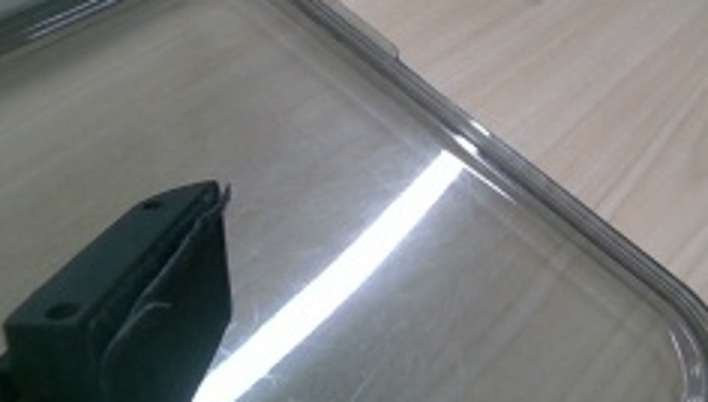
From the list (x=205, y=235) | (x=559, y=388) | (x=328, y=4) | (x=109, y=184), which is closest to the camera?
(x=205, y=235)

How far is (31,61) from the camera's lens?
7.17 inches

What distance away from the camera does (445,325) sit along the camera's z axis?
0.494 feet

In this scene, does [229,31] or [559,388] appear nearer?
[559,388]

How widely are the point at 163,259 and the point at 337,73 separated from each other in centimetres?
12.1

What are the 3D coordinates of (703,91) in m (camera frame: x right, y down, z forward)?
(0.116, -0.036, 0.204)

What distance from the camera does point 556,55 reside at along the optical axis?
0.206 metres

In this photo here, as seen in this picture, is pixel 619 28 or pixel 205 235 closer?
pixel 205 235

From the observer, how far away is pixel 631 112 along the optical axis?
0.642 ft

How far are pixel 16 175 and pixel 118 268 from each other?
0.105m

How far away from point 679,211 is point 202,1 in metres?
0.154

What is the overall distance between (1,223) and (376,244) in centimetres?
8.6

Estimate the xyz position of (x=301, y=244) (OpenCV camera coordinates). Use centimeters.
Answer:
(-1.2, 1.0, 15.9)

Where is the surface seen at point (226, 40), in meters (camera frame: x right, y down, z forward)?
(-0.037, -0.047, 0.193)

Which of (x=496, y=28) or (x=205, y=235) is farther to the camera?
(x=496, y=28)

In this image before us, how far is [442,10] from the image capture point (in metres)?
0.212

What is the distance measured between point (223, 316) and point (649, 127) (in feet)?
0.492

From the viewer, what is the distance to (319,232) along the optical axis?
0.161m

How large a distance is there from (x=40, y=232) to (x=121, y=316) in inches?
3.82

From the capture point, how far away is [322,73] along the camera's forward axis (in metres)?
0.190

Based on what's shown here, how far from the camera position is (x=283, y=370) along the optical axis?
0.467 ft

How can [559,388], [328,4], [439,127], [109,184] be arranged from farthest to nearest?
[328,4] → [439,127] → [109,184] → [559,388]

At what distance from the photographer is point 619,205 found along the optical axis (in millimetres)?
176
